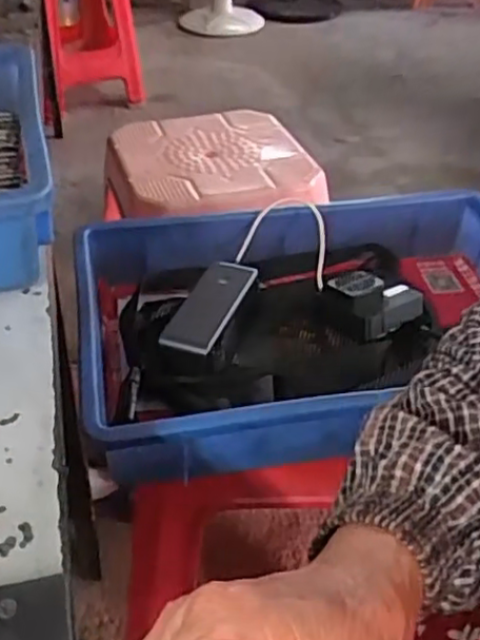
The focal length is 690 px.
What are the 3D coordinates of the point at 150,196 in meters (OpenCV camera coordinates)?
(-0.120, -0.164, 0.915)

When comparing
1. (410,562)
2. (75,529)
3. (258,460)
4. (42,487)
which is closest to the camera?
(410,562)

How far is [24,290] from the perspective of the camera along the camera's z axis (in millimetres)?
460

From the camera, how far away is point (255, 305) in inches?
28.13

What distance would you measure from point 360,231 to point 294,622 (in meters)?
0.584

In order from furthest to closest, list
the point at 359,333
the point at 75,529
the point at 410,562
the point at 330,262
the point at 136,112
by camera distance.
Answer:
the point at 136,112, the point at 75,529, the point at 330,262, the point at 359,333, the point at 410,562

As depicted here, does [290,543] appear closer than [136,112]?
Yes

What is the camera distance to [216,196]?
93.0 centimetres

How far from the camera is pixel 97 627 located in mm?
947

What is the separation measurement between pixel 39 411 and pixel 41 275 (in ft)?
0.422

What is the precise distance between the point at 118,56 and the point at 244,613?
107.00 inches

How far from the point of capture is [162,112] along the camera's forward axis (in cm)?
274.9

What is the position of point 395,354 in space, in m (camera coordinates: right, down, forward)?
(0.137, 0.030, 0.618)

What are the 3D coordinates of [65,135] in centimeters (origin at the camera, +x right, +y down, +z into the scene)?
(-62.5, -66.1, 244.7)

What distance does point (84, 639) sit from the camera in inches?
37.02

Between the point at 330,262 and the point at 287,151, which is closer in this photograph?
the point at 330,262

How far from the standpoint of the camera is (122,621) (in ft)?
3.099

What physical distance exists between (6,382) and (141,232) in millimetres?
335

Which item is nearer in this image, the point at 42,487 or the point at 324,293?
the point at 42,487

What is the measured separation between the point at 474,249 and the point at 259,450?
1.283 ft

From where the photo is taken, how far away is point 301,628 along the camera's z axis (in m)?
0.200

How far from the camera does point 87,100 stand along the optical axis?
8.106 ft
